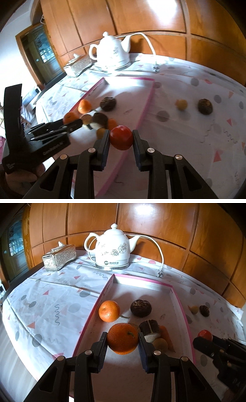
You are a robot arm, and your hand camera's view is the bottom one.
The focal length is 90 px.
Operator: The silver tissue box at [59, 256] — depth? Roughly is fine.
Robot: 32 cm
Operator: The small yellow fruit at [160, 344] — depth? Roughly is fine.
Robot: 14 cm
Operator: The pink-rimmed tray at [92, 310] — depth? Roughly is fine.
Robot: 16 cm
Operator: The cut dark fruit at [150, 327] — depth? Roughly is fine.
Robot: 14 cm
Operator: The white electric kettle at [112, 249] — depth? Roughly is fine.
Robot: 29 cm
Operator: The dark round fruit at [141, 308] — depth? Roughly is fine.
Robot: 18 cm
